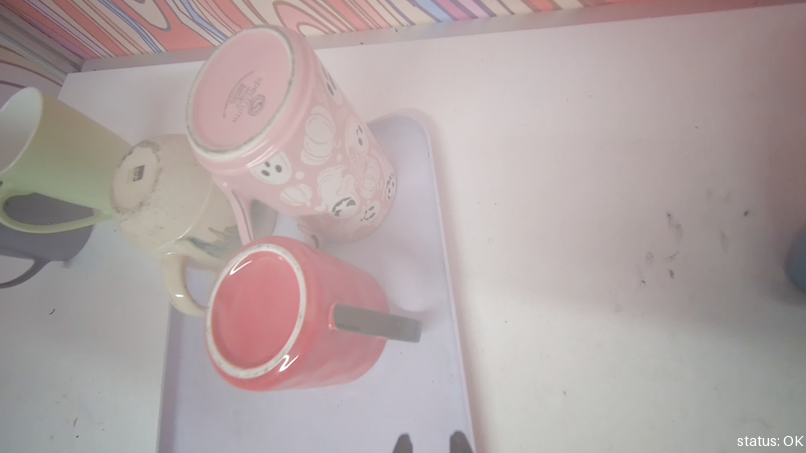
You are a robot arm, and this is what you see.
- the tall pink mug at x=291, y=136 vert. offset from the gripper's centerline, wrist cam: Up 2.9 in
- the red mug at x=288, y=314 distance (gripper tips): 4.1 in
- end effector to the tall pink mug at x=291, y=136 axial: 4.2 in
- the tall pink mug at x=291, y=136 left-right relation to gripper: Left
